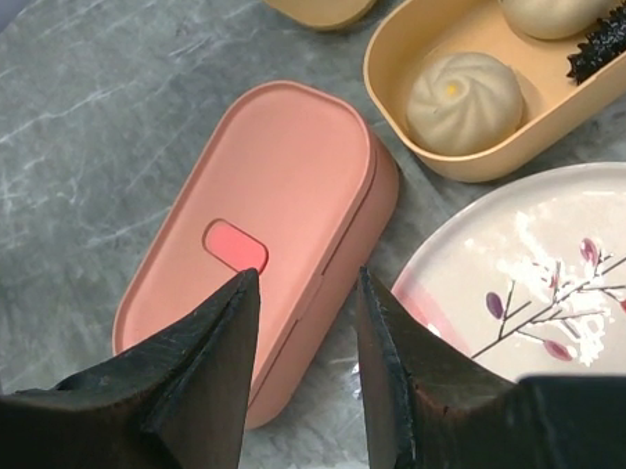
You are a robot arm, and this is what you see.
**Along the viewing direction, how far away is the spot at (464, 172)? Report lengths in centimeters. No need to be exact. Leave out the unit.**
26

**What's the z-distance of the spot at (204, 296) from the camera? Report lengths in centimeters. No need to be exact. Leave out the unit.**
29

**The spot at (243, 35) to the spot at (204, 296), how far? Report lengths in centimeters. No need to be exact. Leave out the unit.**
21

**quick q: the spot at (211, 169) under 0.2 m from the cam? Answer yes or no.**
No.

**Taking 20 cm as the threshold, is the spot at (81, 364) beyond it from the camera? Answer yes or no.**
Yes.

